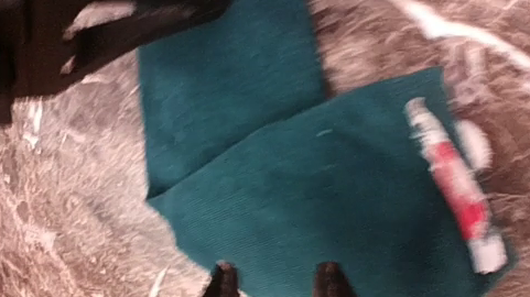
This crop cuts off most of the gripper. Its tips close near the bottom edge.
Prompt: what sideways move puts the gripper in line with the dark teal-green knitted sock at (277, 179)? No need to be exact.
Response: Something like 1 mm to the left.

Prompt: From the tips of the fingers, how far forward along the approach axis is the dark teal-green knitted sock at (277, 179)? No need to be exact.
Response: I'd say 42 mm.

